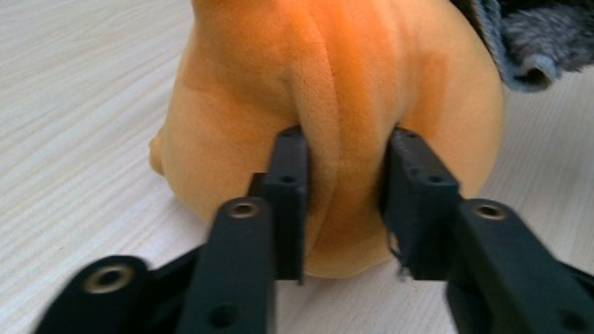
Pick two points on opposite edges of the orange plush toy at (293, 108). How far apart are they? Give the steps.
True span: about 11.2 cm
Endpoints: (175, 81), (494, 156)
Apparent span = sqrt((494 - 175)^2 + (156 - 81)^2) = 328 px
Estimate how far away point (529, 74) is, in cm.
13.8
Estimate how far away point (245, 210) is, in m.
0.072
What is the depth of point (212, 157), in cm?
11.0
